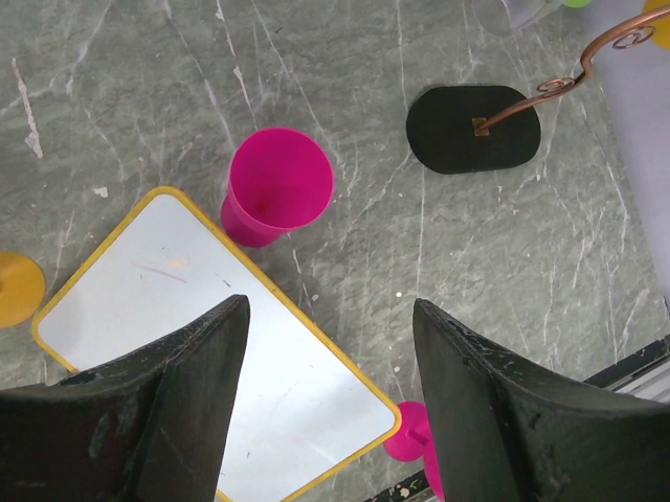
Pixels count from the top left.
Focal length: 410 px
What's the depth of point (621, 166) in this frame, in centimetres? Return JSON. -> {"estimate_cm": 68.7}
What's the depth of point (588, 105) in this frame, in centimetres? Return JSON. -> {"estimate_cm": 67.4}
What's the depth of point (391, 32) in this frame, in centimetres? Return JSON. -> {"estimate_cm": 56.0}
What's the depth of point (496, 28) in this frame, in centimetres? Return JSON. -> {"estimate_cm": 61.7}
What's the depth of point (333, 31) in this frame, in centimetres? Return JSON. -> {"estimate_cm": 53.1}
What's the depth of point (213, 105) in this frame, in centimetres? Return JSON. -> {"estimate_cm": 47.4}
